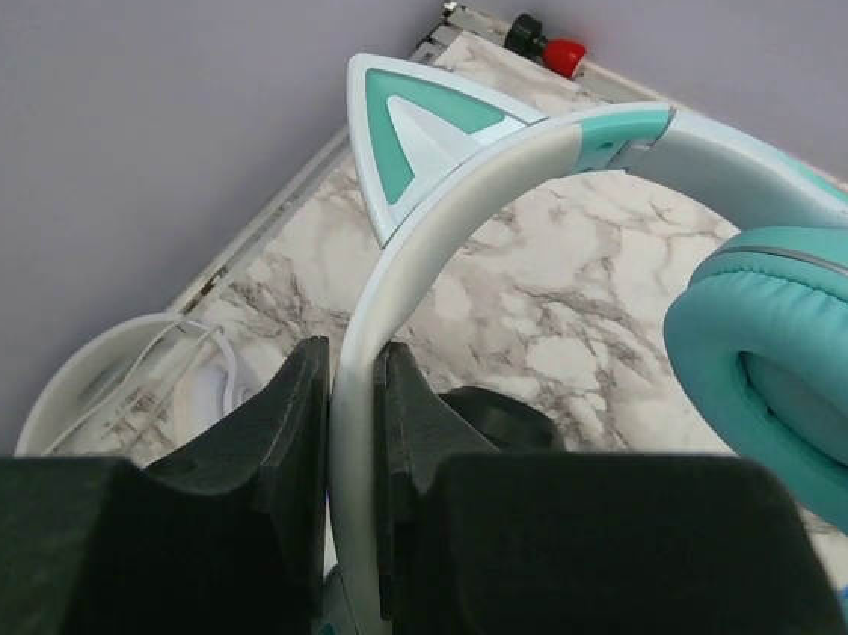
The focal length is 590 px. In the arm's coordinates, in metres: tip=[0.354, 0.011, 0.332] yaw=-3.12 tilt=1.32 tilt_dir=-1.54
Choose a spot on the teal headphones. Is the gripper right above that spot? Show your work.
Teal headphones: at (762, 332)
Where the gripper would land: (357, 355)
Offset right in the image ≈ 0.089 m
Offset up in the image ≈ -0.003 m
Image right, in the arm's axes = (cos(yaw), sin(yaw)) = (cos(-3.12), sin(-3.12)) = (-1.000, -0.022)
Image up, in the arm's axes = (-sin(yaw), cos(yaw)) = (0.022, -1.000)
Move = offset right * image right + offset up * image up = 0.089 * (-1.000, -0.022) + (-0.003) * (0.022, -1.000) = (-0.089, 0.001) m
Goal = tip + move = (0.354, 0.011) + (-0.089, 0.001) = (0.265, 0.012) m
Length of the move = sqrt((-0.089)^2 + 0.001^2) = 0.089 m
Lined up (within 0.02 m)? 0.089 >= 0.02, so no
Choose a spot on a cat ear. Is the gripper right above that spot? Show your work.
Cat ear: at (420, 118)
Where the gripper would land: (357, 355)
Offset right in the image ≈ 0.017 m
Offset up in the image ≈ 0.050 m
Image right, in the arm's axes = (cos(yaw), sin(yaw)) = (cos(-3.12), sin(-3.12)) = (-1.000, -0.022)
Image up, in the arm's axes = (-sin(yaw), cos(yaw)) = (0.022, -1.000)
Move = offset right * image right + offset up * image up = 0.017 * (-1.000, -0.022) + 0.050 * (0.022, -1.000) = (-0.016, -0.050) m
Goal = tip + move = (0.354, 0.011) + (-0.016, -0.050) = (0.338, -0.039) m
Length of the move = sqrt((-0.016)^2 + (-0.050)^2) = 0.052 m
Lined up (within 0.02 m)? 0.052 >= 0.02, so no
